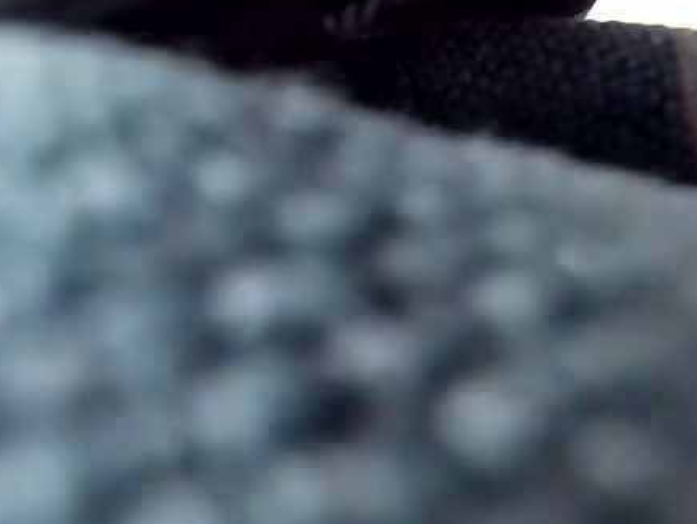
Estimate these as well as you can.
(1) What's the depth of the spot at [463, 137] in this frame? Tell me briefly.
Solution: It's 6.2 centimetres away.
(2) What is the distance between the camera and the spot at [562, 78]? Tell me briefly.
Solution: About 7.1 centimetres from the camera.
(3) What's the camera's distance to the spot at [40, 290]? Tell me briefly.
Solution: Looks like 4.5 centimetres.
